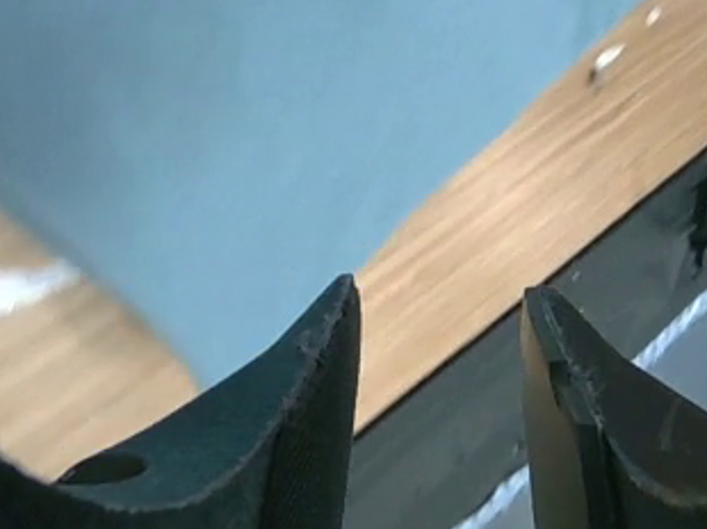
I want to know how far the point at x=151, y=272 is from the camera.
23.1 centimeters
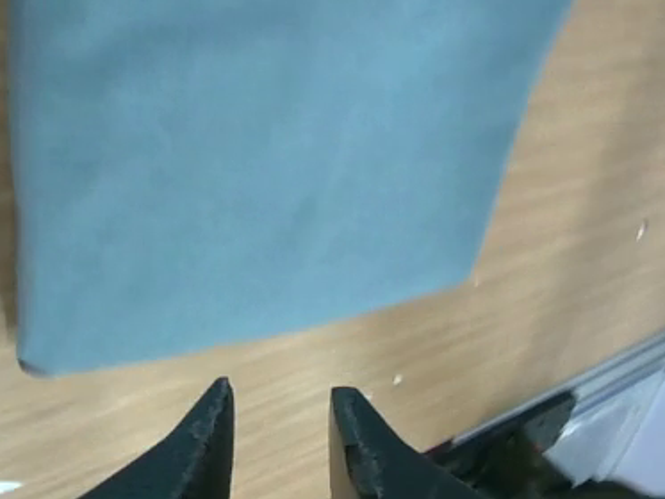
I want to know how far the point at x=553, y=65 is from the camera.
38.1 centimeters
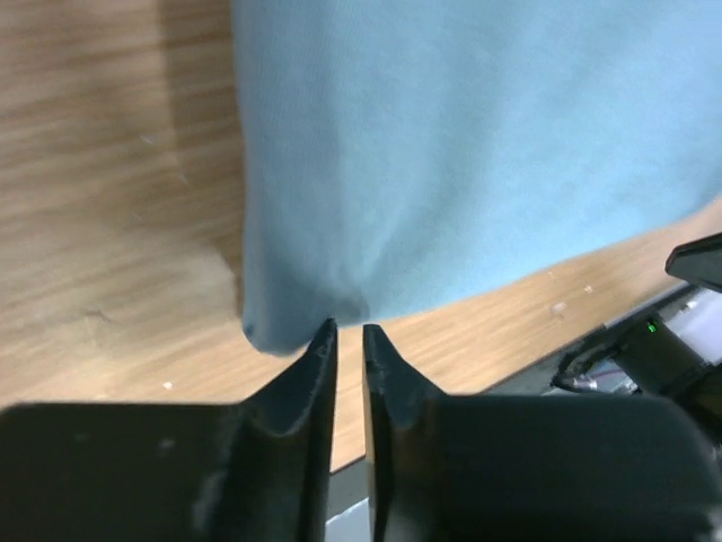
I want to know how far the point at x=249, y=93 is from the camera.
9.2 centimeters
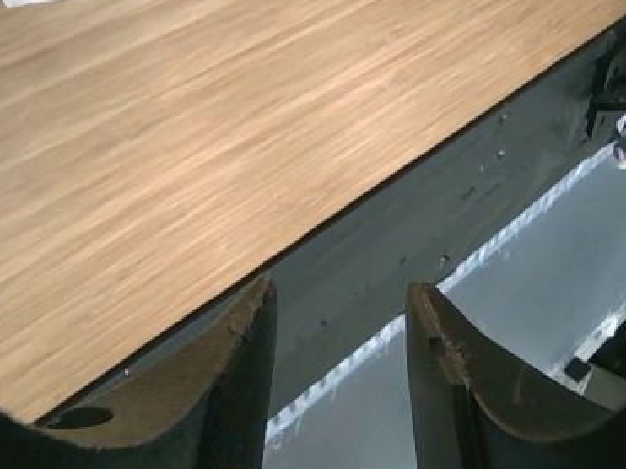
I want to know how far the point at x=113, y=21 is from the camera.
18.0 centimeters
